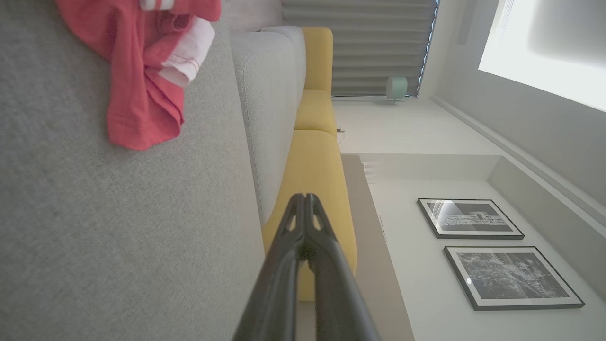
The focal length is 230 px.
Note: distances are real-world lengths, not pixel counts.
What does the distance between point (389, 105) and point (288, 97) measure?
2.658 m

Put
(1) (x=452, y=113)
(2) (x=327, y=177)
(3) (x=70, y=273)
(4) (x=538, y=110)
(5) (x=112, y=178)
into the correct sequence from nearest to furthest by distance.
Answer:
(3) (x=70, y=273), (5) (x=112, y=178), (2) (x=327, y=177), (4) (x=538, y=110), (1) (x=452, y=113)

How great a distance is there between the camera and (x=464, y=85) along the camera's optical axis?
2.880 meters

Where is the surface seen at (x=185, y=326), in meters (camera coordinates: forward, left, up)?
(0.219, 0.114, -0.142)

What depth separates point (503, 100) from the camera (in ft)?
7.406

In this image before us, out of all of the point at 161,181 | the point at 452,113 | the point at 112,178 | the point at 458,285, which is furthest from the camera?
the point at 452,113

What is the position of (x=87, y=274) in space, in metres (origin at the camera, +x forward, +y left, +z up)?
(0.126, 0.123, -0.054)

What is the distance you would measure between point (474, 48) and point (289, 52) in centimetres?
282.2

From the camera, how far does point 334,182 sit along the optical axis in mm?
1157

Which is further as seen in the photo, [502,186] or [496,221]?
[502,186]

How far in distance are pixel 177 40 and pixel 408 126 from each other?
281.0 centimetres

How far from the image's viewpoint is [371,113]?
9.735 feet

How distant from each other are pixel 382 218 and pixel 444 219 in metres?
0.451

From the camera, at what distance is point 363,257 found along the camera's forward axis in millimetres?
1145

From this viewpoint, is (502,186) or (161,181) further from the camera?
(502,186)

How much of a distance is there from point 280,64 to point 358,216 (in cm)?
93.6

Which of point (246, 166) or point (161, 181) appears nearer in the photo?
point (161, 181)

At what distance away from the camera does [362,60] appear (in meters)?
3.390

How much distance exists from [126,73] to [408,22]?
3.961 metres

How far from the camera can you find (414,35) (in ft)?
10.452

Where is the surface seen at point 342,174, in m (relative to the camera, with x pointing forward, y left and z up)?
(1.296, -0.219, 0.037)

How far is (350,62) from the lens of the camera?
3.403 metres

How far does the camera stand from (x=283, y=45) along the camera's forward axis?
1054 millimetres
